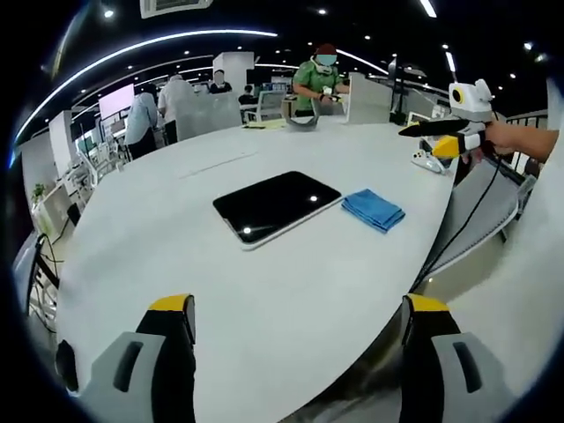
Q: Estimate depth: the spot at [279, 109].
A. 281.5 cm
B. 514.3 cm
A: A. 281.5 cm
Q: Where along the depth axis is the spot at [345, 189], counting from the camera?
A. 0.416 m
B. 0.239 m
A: A. 0.416 m
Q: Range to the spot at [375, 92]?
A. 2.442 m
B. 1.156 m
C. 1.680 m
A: B. 1.156 m
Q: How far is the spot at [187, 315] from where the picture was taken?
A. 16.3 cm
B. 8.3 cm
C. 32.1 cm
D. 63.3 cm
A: B. 8.3 cm
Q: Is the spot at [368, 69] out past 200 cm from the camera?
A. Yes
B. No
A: A. Yes
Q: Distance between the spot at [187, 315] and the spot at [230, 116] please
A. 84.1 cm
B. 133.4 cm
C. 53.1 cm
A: B. 133.4 cm
